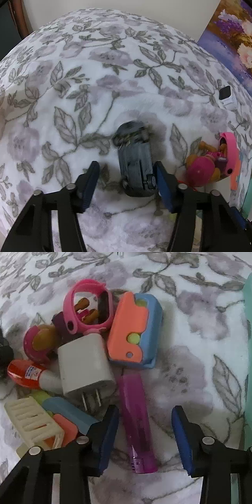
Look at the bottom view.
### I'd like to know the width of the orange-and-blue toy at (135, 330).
About 1.6 inches.

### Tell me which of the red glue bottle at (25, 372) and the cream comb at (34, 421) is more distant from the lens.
The red glue bottle.

